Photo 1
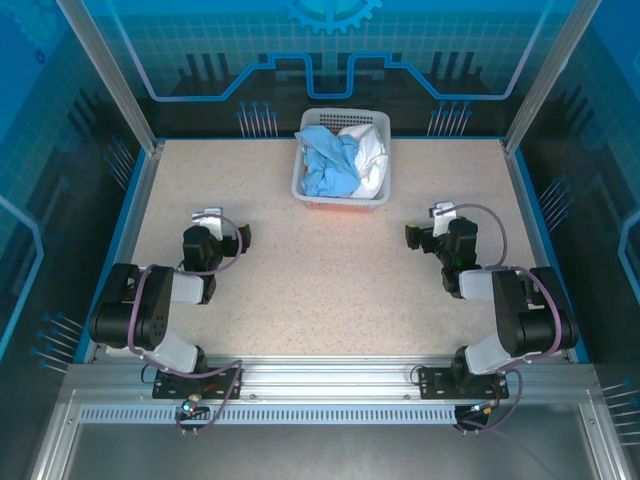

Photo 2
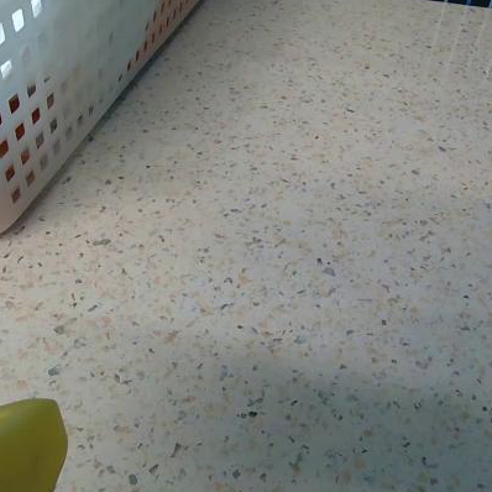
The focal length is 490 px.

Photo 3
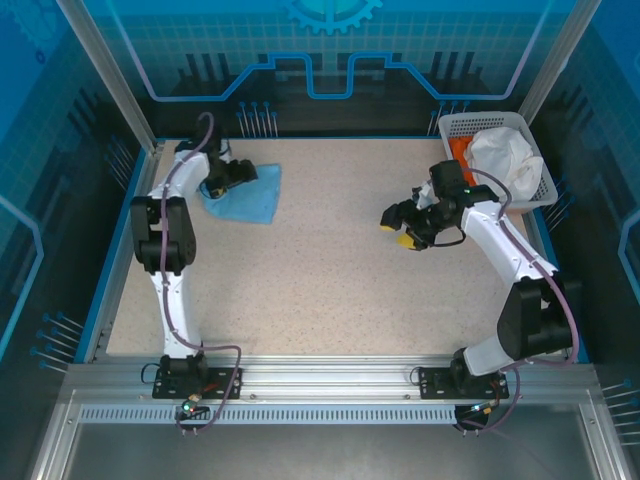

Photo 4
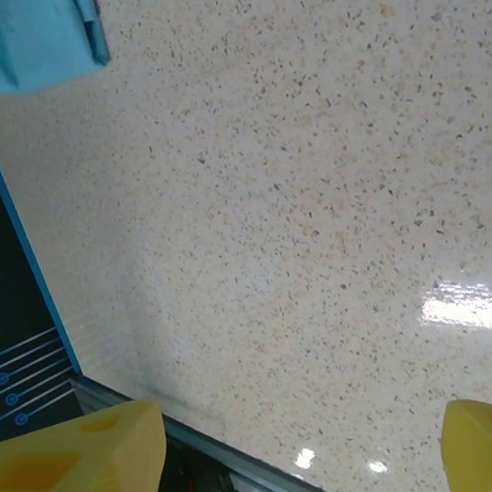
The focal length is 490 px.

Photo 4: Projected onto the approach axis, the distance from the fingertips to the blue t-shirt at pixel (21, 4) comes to 36.5 cm.
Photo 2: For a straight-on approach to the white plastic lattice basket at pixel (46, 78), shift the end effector 10.2 cm left and 4.6 cm up.
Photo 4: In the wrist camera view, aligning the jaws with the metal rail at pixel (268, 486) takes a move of 2.7 cm left and 33.5 cm down.
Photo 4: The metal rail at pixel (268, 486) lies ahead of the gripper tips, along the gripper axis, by 23.8 cm.
